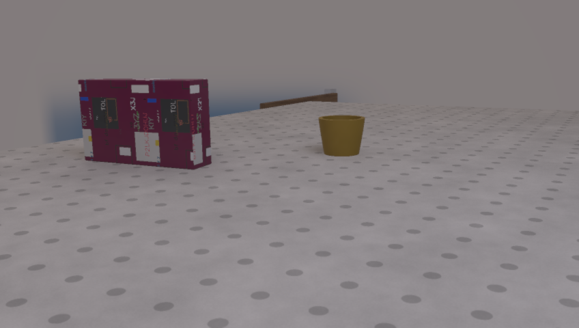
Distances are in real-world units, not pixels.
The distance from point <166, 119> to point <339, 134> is 18.2 cm.
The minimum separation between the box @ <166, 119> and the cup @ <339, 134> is 12.2 cm.
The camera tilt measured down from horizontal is 11°.
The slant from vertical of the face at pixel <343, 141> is 9°.
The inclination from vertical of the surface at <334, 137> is 9°.
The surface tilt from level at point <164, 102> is 90°.
